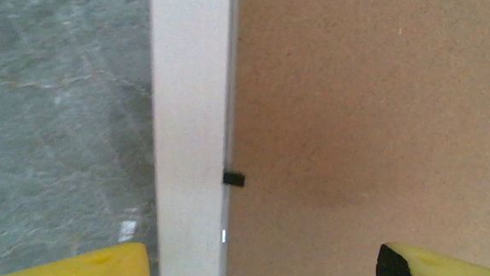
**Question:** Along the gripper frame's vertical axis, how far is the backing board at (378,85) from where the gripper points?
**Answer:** 4 cm up

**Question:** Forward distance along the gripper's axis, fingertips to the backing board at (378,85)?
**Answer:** Approx. 4 cm

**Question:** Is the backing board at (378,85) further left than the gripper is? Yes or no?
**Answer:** No

